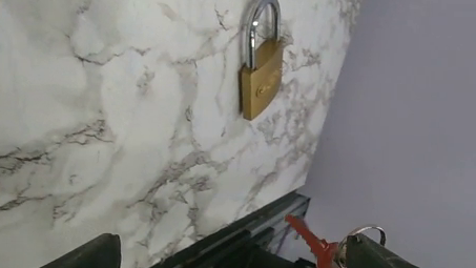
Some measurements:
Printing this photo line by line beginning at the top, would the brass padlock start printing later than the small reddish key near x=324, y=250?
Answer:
No.
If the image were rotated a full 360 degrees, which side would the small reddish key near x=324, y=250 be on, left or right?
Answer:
Right.
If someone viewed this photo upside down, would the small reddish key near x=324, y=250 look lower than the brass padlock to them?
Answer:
No.
